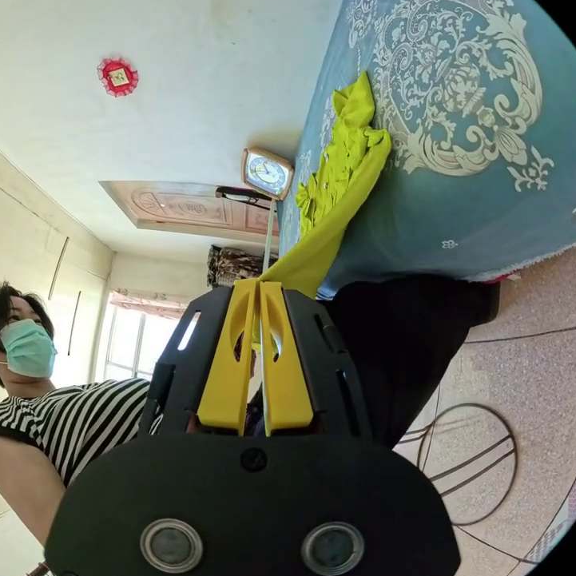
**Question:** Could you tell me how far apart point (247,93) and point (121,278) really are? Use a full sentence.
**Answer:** The vector from point (247,93) to point (121,278) has a length of 11.7 feet.

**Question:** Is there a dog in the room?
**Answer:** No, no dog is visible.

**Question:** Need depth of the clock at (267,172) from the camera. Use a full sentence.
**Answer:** The depth of the clock at (267,172) is 4.5 feet.

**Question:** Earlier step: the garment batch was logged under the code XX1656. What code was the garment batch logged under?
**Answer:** The garment batch was logged under the code XX1656.

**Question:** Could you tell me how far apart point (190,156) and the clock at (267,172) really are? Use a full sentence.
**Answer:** The straight-line distance between point (190,156) and the clock at (267,172) is 1.8 feet.

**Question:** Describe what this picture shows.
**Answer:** A gripper with yellow jaws is in a room beside a yellow-green garment on a patterned blue cloth, with a person in a striped top nearby.

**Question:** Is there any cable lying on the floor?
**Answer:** Yes, a dark cable lies on the floor, part of it looped.

